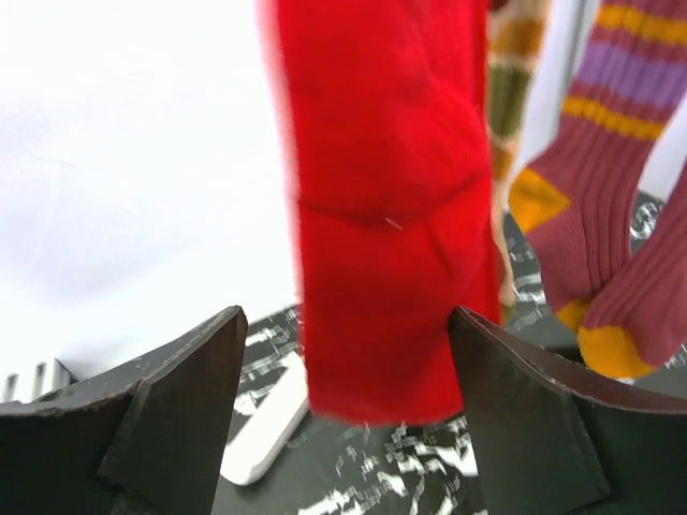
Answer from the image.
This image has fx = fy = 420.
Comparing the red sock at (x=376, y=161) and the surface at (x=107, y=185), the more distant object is the surface at (x=107, y=185).
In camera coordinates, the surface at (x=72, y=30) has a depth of 13 in.
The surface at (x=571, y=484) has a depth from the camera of 3 in.
